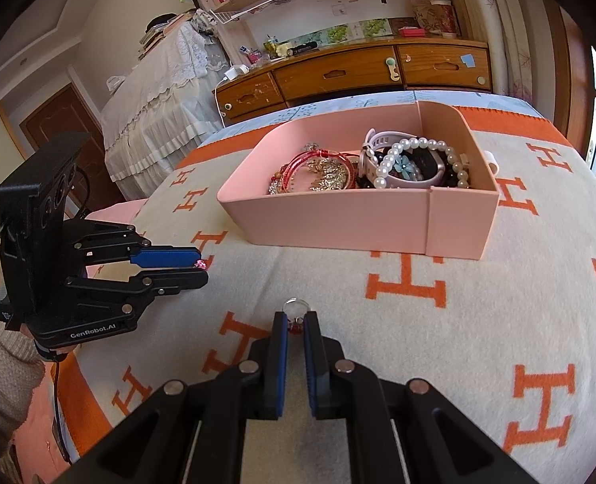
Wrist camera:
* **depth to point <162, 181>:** 145.4 cm.
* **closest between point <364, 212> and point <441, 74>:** Point <364, 212>.
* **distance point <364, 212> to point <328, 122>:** 13.5 cm.
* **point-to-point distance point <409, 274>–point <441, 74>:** 85.9 cm.
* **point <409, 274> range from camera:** 12.6 cm.
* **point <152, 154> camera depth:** 129.5 cm.
